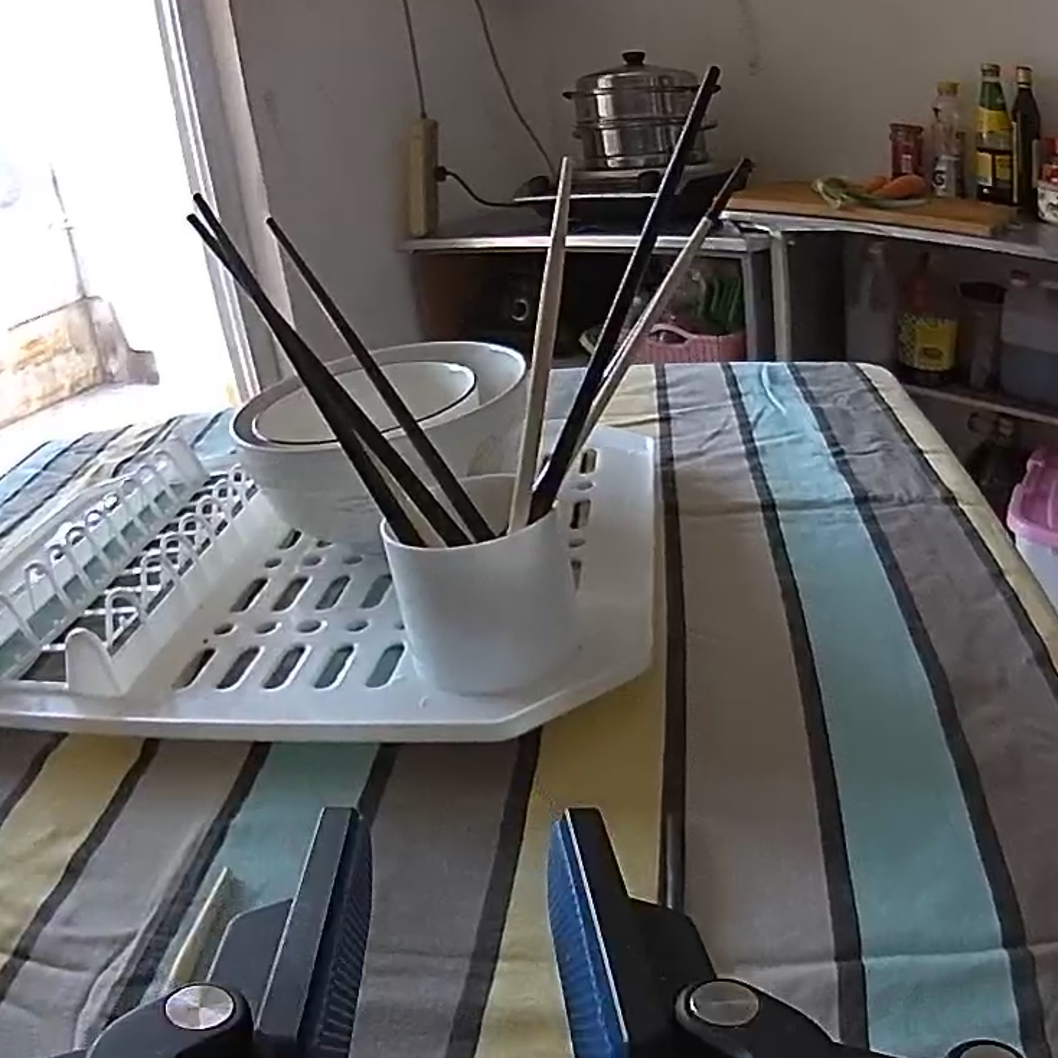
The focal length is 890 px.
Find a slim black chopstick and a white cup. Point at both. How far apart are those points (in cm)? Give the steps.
Slim black chopstick: pixel (366, 450), depth ≈ 33.9 cm
White cup: pixel (486, 613), depth ≈ 31.2 cm
Difference in the image plane ≈ 7.7 cm
Depth difference = 33.9 − 31.2 = 2.7 cm
Distance = √(difference in the image plane² + depth difference²) = √(7.7² + 2.7²) = 8.2 cm
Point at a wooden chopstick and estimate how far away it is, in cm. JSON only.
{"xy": [518, 515], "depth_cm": 31.4}
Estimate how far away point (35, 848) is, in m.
0.306
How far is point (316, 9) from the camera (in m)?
1.315
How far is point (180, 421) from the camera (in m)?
0.735
